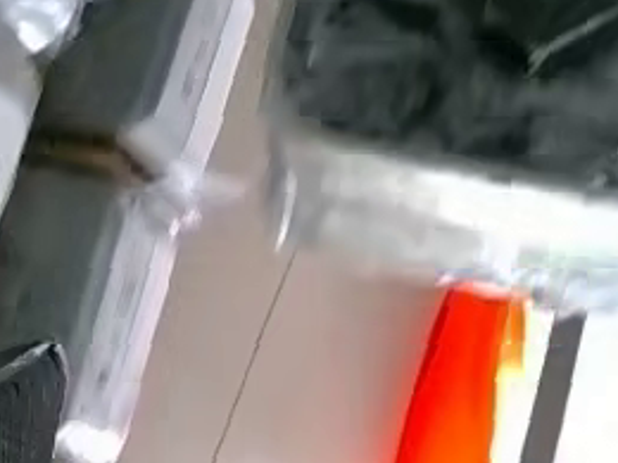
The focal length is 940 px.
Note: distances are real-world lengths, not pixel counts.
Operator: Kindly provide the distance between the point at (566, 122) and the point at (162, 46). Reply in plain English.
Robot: Approximately 9.3 cm.
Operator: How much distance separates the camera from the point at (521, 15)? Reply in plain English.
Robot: Maybe 8.4 cm.
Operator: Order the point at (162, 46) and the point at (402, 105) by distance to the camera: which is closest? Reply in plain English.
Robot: The nearer one is the point at (402, 105).
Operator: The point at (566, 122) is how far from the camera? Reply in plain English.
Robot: It's roughly 8.5 cm from the lens.
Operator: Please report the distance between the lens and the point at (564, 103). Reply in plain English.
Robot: I'd say 8.5 cm.
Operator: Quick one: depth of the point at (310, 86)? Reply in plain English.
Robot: Maybe 8.9 cm.
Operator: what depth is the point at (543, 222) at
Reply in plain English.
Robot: I'd estimate 8.9 cm.
